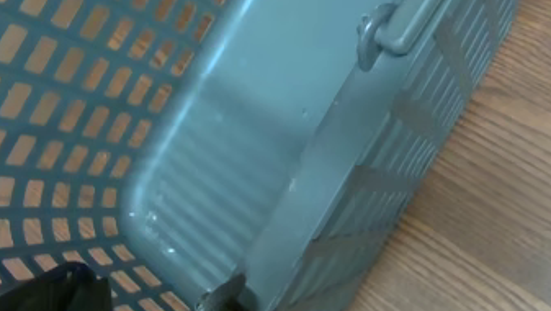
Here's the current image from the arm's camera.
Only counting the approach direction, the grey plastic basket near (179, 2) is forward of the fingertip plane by 35.8 centimetres.
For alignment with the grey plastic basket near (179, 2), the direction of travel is left.
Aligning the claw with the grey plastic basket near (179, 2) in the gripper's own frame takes 14.6 centimetres to the left and 4.2 centimetres down.
